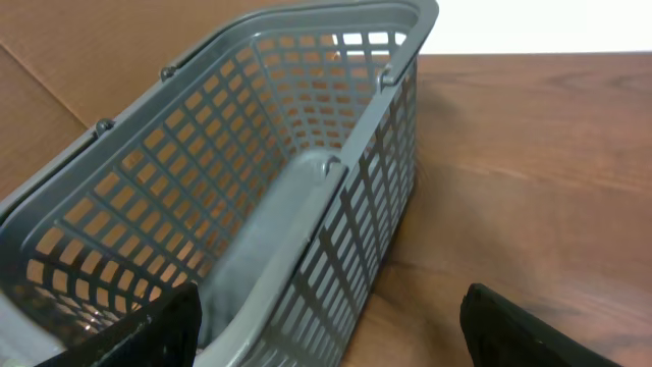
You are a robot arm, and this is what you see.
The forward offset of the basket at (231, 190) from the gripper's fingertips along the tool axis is 369 mm.
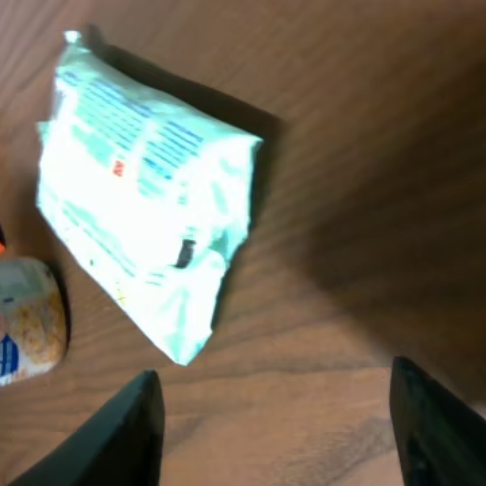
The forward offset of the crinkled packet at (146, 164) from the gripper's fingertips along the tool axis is 60 mm.
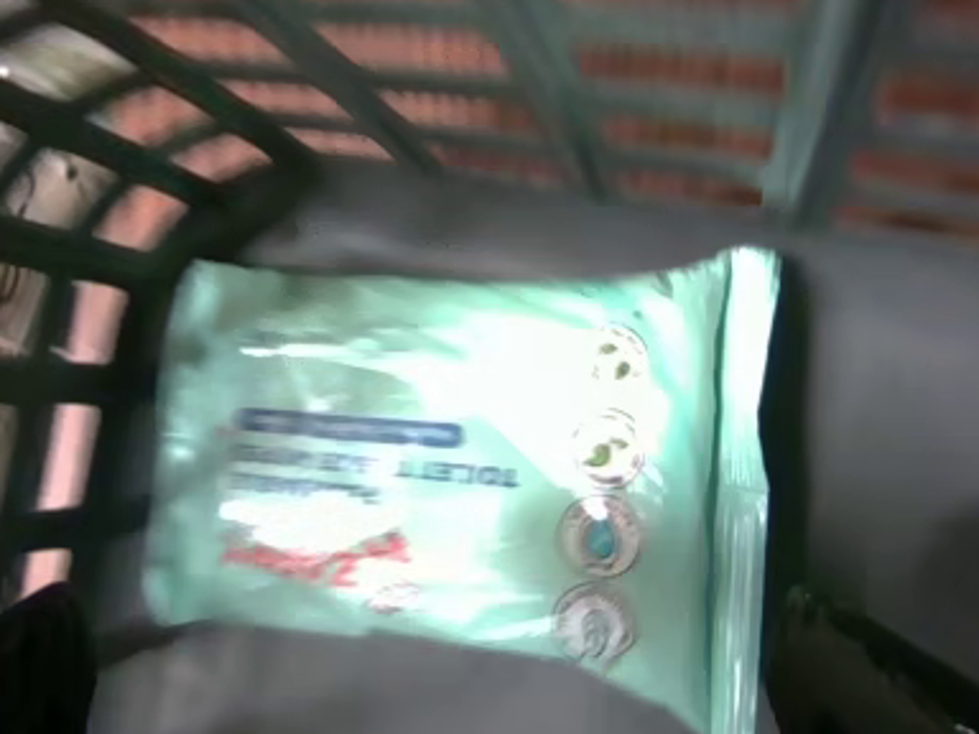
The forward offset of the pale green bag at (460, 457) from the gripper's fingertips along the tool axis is 61 mm.
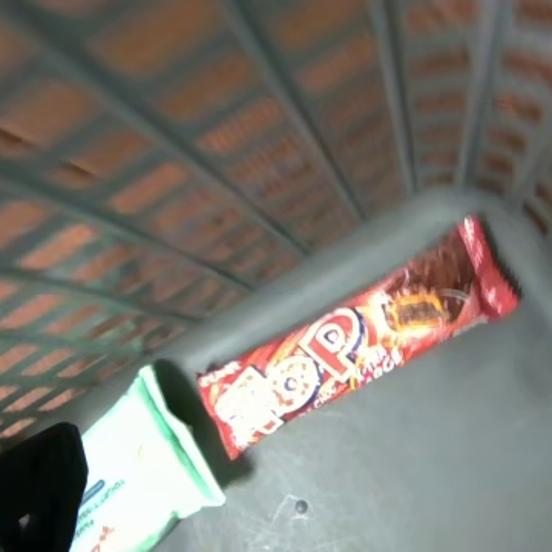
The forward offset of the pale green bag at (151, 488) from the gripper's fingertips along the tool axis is 115 mm.
